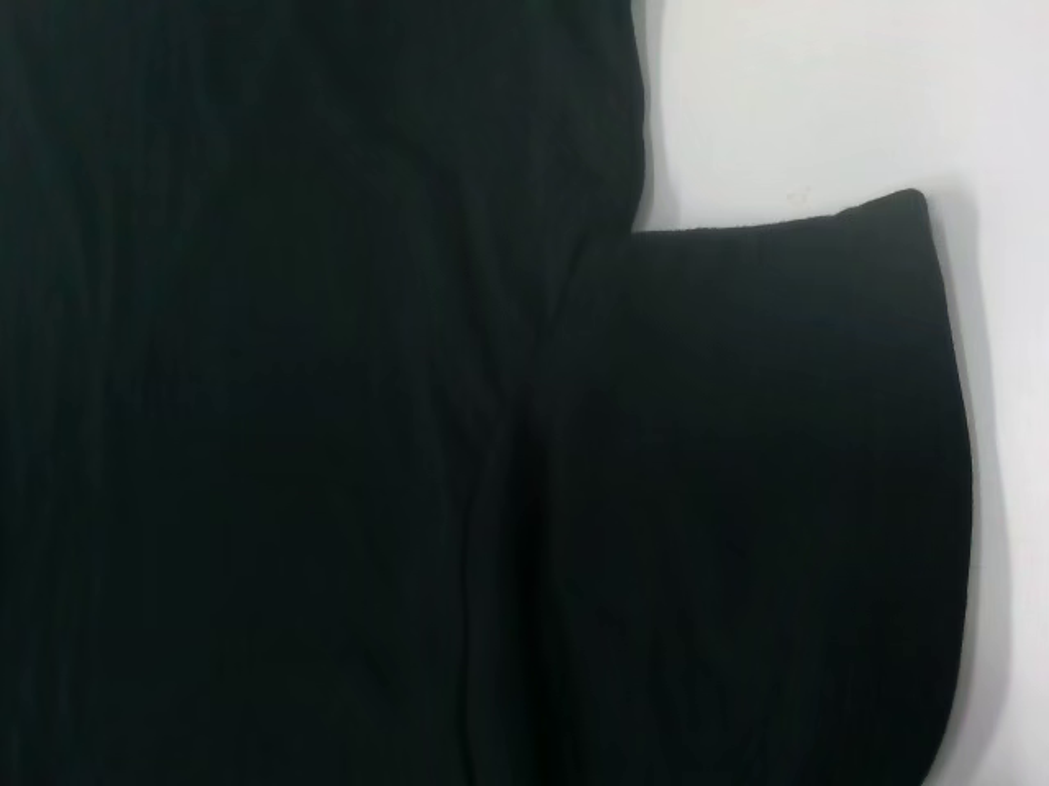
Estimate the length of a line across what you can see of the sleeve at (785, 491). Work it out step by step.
True size: about 10.3 cm
Opposite edges: (544, 499), (970, 486)
Size in pixels = sqrt((970 - 544)^2 + (499 - 486)^2) = 426 px
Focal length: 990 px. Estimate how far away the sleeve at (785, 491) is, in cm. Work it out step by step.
Depth = focal length * true size / size in pixels = 990 * 10.3 / 426 = 23.9 cm
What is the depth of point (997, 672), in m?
0.194
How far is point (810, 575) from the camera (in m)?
0.218
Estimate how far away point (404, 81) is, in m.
0.341
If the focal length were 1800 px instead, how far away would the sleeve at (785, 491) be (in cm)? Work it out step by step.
Depth = focal length * true size / size in pixels = 1800 * 10.3 / 426 = 43.5 cm
